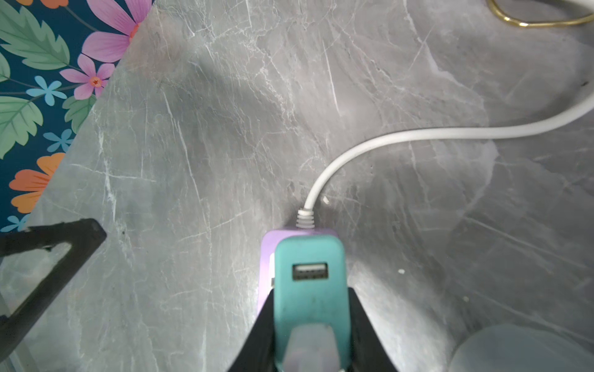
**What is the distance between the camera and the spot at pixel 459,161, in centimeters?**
14.2

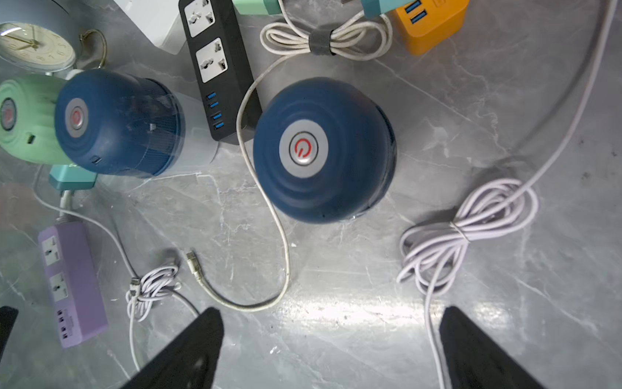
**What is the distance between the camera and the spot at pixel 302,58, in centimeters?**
25.4

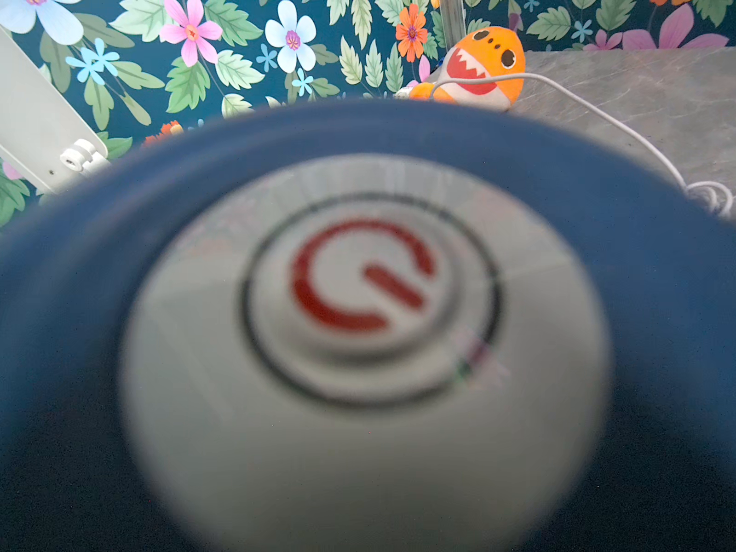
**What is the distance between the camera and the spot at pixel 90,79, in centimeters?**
37.3

